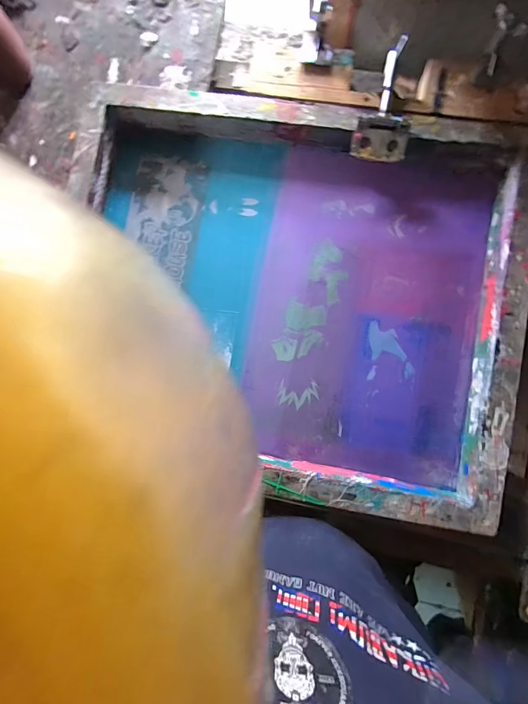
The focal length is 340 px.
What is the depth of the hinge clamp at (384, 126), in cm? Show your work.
Edge pixels: (404, 34), (374, 161)
Physical span ≈ 14.8 cm
Span in the image = √((404 − 374)² + (161 − 34)²) = 130 px
Depth = focal length × physical span ÷ span in the image = 340 × 14.8 ÷ 130 = 38.7 cm
